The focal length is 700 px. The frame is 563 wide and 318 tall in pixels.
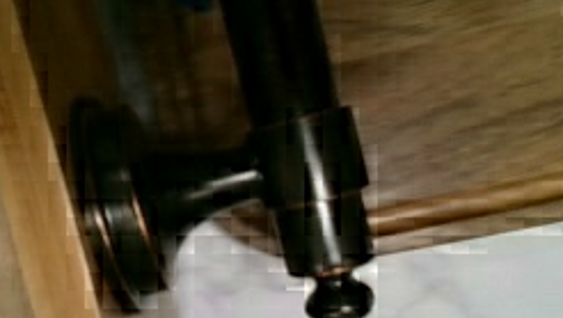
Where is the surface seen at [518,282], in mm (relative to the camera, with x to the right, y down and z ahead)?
(84, 44, 253)

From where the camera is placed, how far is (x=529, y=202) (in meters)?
0.237

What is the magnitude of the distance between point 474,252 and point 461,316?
0.077ft

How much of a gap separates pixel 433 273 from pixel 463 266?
1.1 cm

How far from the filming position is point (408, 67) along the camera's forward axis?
0.764 feet

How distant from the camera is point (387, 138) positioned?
9.20 inches

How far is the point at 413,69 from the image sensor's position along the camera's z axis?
0.233m

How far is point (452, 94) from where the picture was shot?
234 millimetres

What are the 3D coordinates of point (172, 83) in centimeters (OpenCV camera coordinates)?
(-3.5, -2.4, 22.8)

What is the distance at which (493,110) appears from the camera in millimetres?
235

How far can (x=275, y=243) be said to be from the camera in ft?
0.766

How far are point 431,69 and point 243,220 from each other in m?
0.078

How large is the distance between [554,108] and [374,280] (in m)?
0.083

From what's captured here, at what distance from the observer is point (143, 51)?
22.7 centimetres

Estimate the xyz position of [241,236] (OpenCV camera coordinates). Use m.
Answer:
(-0.013, 0.026, 0.234)

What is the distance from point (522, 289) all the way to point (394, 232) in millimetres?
56

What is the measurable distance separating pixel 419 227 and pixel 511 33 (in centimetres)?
6.9

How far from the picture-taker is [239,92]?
0.230m
